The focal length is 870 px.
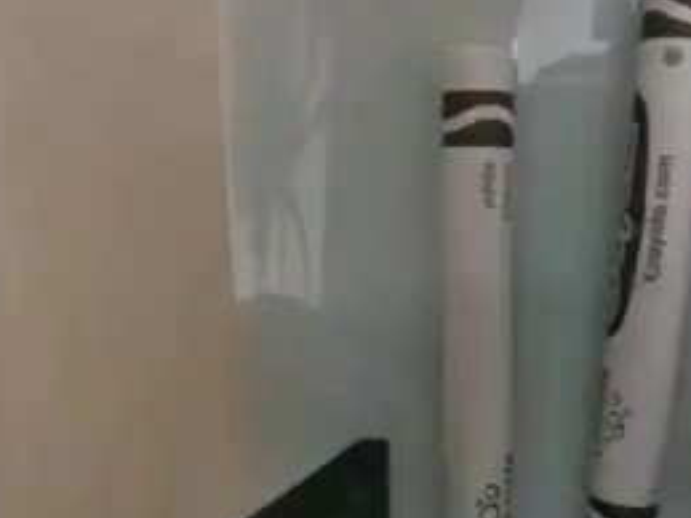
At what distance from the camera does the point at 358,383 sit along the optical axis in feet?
0.355

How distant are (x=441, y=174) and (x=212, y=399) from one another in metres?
0.042

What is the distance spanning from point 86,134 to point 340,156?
0.036 metres

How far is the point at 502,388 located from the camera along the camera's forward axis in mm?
102

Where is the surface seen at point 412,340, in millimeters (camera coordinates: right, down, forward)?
(8, 10, 106)

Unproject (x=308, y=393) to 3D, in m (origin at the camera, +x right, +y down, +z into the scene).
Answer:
(-0.004, 0.017, 0.110)

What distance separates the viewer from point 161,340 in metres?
0.117

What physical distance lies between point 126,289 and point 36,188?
0.021 meters

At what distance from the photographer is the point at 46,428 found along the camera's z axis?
127 mm

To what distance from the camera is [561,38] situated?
100mm

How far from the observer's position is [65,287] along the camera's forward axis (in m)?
0.126

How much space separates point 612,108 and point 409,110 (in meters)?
0.024

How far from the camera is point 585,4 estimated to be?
100 mm

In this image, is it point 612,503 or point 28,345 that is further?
point 28,345

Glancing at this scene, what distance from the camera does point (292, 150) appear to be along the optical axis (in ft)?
0.366

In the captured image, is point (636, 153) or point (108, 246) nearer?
point (636, 153)

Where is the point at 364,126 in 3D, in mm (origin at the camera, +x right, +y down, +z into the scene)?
(3, -16, 108)

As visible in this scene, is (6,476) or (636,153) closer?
(636,153)

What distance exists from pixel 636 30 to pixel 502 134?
20 millimetres

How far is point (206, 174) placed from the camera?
11.4 centimetres

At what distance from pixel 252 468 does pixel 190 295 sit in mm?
24
